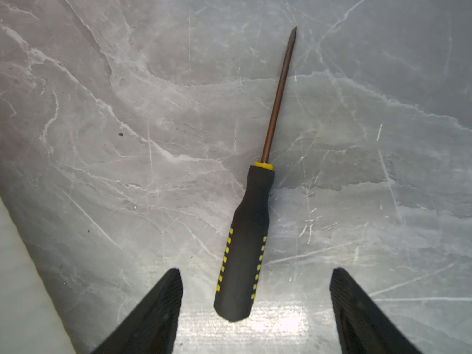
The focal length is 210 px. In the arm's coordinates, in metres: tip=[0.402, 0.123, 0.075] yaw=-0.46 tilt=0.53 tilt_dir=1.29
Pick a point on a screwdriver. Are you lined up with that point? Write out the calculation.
Screwdriver: pixel (240, 267)
Spot straight below the gripper: (265, 247)
Gap right in the picture ≈ -0.016 m
Gap up in the picture ≈ -0.010 m
Picture right, in the arm's axes = (cos(yaw), sin(yaw)) = (cos(-0.46), sin(-0.46)) = (0.896, -0.444)
Picture up, in the arm's axes = (-sin(yaw), cos(yaw)) = (0.444, 0.896)
Move = gap right × picture right + gap up × picture up = -0.016 × (0.896, -0.444) + (-0.010) × (0.444, 0.896) = (-0.019, -0.002) m
New position = tip + move = (0.402, 0.123) + (-0.019, -0.002) = (0.383, 0.121) m
Length of the move = √((-0.019)² + (-0.002)²) = 0.019 m
Lined up (within 0.02 m)? 0.019 < 0.02, so yes
